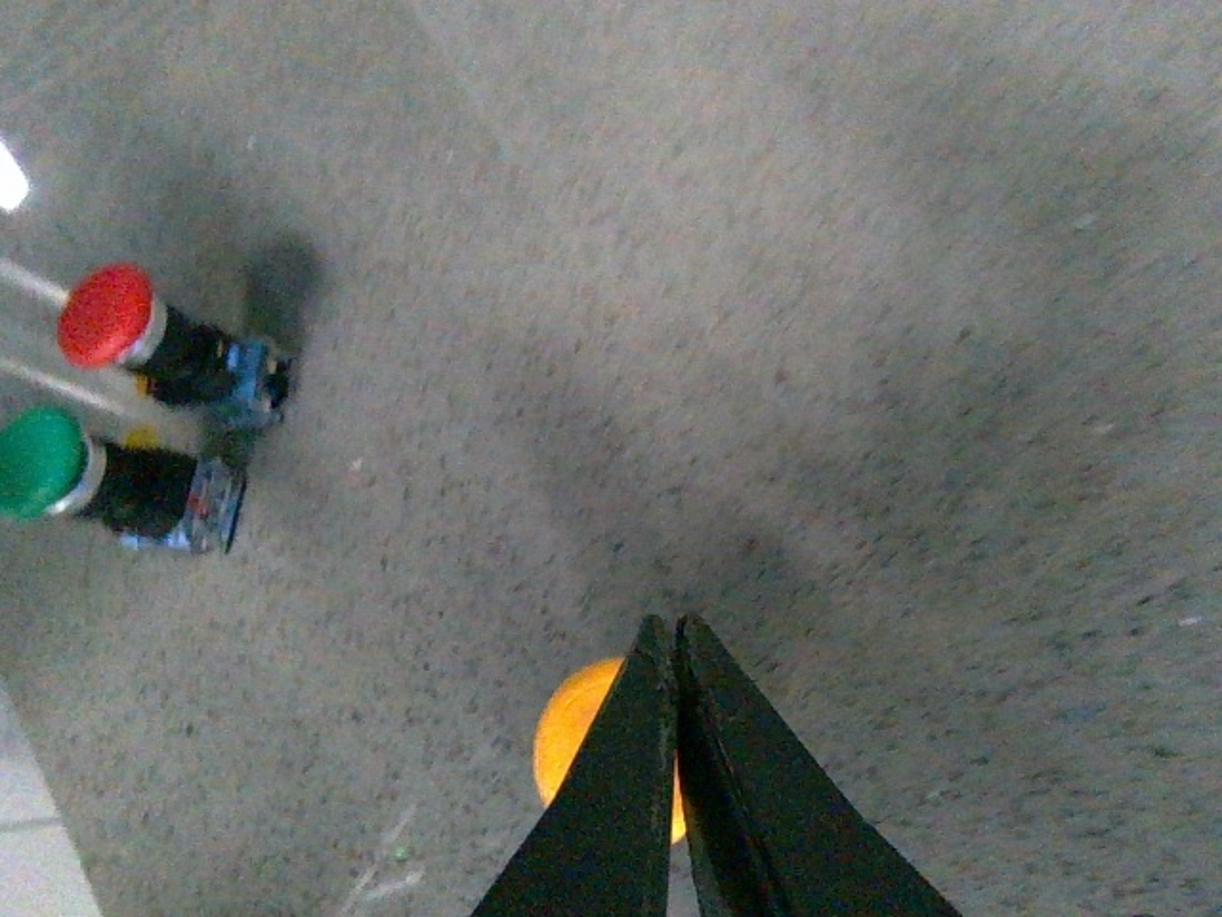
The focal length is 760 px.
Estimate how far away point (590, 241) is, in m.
0.285
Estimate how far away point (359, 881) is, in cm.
24.4
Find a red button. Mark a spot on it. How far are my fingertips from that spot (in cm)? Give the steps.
Where the fingertips would meet: at (671, 638), depth ≈ 10.0 cm
Red button: at (104, 319), depth ≈ 26.4 cm
Ahead = object depth - fingertip depth = 26.4 - 10.0 = 16.4 cm
Right of the fingertips ≈ -18.6 cm
Down from the fingertips ≈ -7.4 cm
Straight-line distance = √(ahead² + right² + down²) = √(16.4² + (-18.6)² + (-7.4)²) = 25.9 cm
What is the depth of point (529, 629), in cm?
25.0
